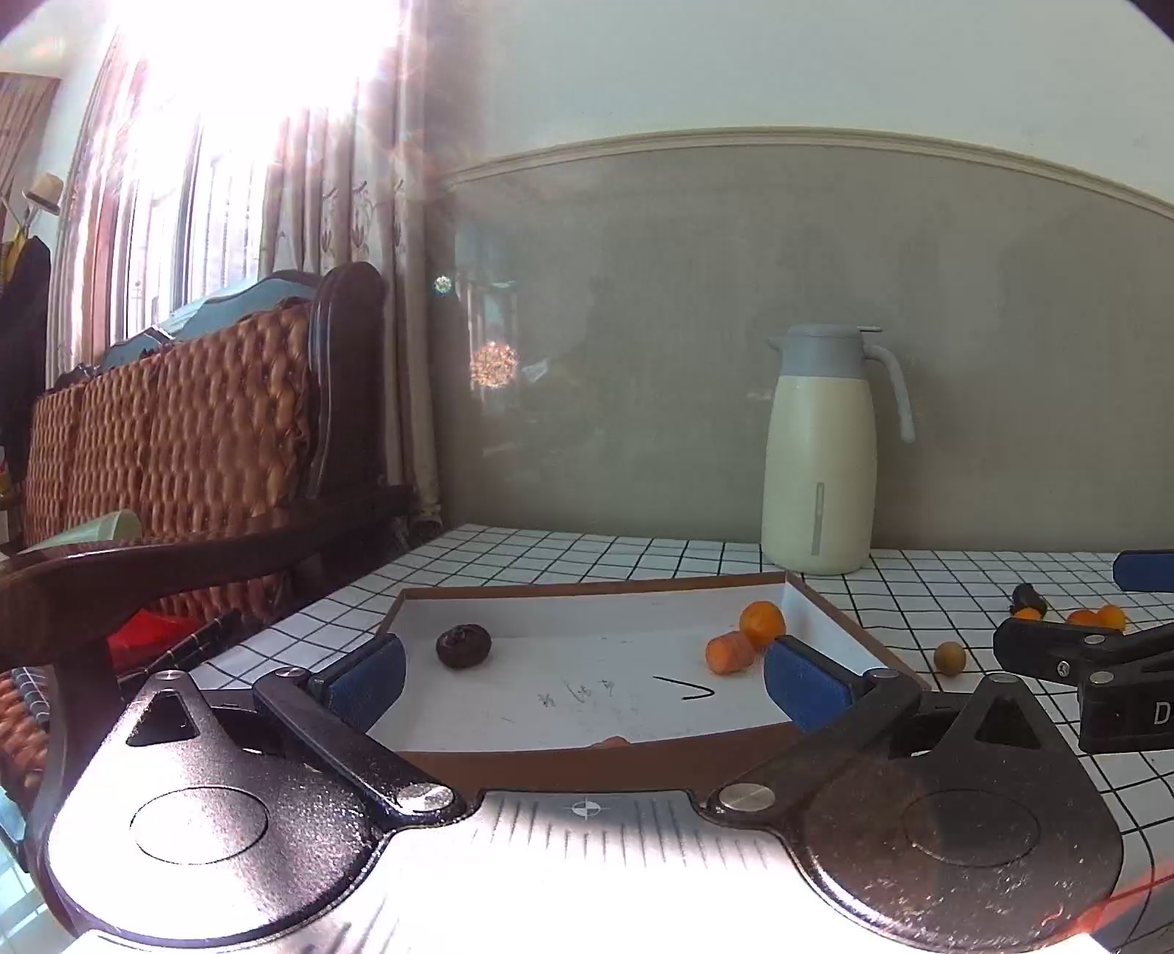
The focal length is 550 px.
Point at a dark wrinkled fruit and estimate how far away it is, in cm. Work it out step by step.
Pixel: (464, 646)
Endpoints: (437, 655), (490, 637)
Size in pixels = sqrt((490 - 437)^2 + (655 - 637)^2) = 56 px
Real size: about 4.2 cm
Distance from the camera = focal length * real size / size in pixels = 550 * 4.2 / 56 = 41.2 cm
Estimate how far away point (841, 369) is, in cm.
52.5
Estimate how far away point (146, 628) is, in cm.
61.4
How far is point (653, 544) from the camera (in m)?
0.701
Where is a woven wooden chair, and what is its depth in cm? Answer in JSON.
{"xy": [205, 456], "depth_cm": 71.6}
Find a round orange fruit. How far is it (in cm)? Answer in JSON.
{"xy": [761, 621], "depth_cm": 39.7}
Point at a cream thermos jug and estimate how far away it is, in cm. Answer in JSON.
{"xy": [819, 470], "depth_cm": 54.1}
